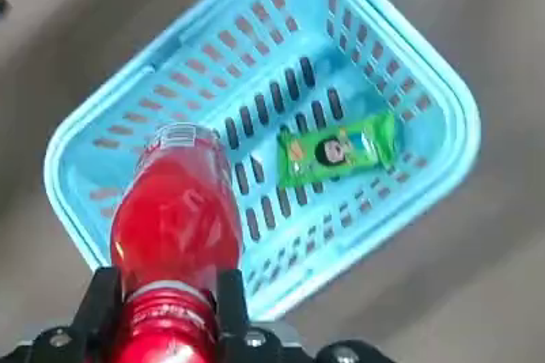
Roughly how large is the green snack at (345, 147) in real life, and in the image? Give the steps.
True span ≈ 11.9 cm
Edge pixels: (279, 161), (395, 138)
Apparent span = √((395 - 279)² + (161 - 138)²) = 118 px
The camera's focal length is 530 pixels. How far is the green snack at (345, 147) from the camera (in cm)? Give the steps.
Distance from the camera = focal length × true span / apparent span = 530 × 11.9 / 118 = 53.4 cm
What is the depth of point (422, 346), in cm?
52.7
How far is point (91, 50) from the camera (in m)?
0.67
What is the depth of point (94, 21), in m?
0.67
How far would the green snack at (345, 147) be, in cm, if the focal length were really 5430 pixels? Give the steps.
Distance from the camera = focal length × true span / apparent span = 5430 × 11.9 / 118 = 547.6 cm
